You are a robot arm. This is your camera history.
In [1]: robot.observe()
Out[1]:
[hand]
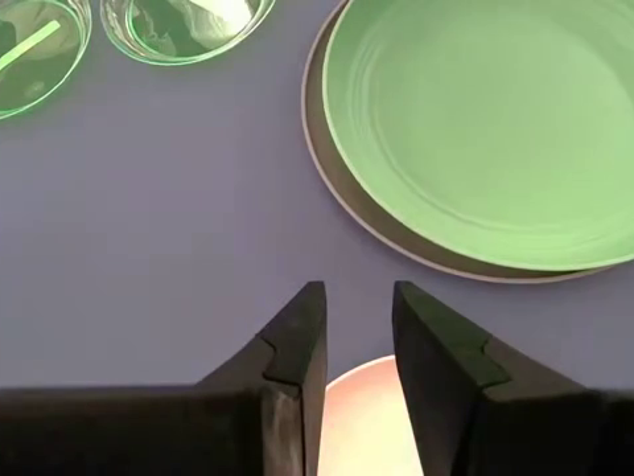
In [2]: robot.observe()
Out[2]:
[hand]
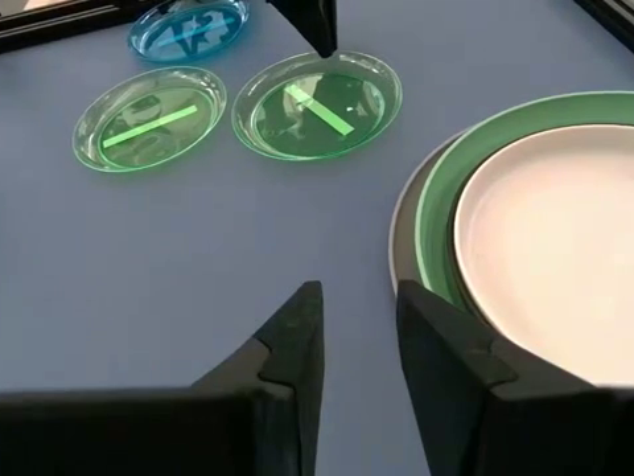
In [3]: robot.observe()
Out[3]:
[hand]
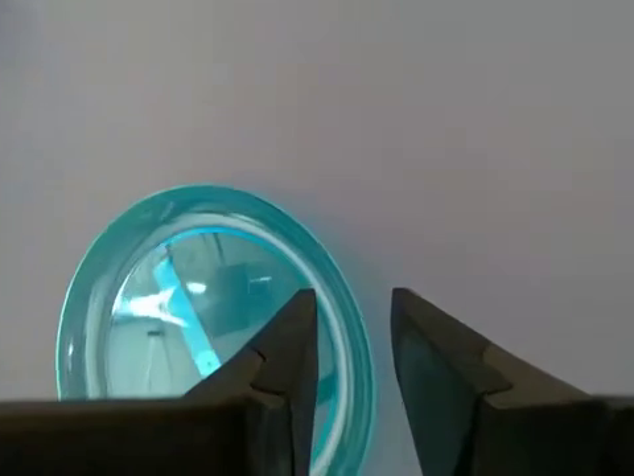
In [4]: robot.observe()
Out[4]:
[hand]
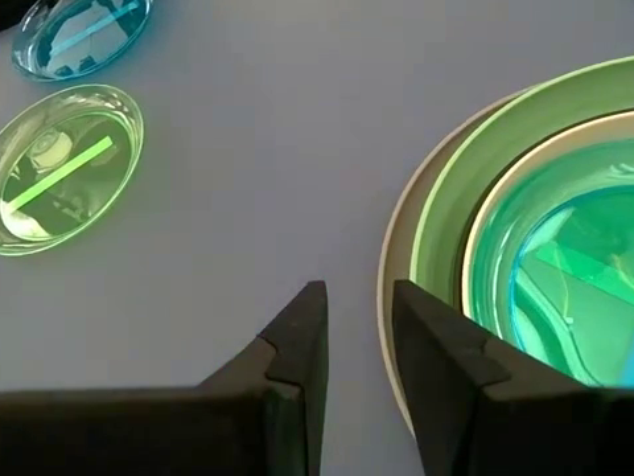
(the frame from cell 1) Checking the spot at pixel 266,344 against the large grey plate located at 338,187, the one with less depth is the spot at pixel 266,344.
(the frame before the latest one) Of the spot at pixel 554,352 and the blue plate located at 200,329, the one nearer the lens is the spot at pixel 554,352.
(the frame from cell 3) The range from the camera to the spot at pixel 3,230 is twenty-six centimetres.
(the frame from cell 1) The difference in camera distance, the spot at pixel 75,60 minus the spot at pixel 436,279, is nine centimetres.
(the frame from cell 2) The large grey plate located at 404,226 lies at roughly thirty centimetres from the camera.
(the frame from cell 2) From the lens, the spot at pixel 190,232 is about thirty-four centimetres away.
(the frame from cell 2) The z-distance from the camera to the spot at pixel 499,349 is seven centimetres.
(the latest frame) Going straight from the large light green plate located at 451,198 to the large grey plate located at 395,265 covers five centimetres.
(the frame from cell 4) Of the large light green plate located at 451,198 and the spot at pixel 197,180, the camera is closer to the large light green plate located at 451,198.
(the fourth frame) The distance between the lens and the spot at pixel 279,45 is thirty-six centimetres.
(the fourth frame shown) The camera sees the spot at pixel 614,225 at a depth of twenty-one centimetres.
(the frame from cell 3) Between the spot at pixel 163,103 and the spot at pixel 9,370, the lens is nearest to the spot at pixel 163,103.
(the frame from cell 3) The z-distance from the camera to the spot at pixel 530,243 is fifteen centimetres.
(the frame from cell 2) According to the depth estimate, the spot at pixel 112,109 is forty-six centimetres from the camera.
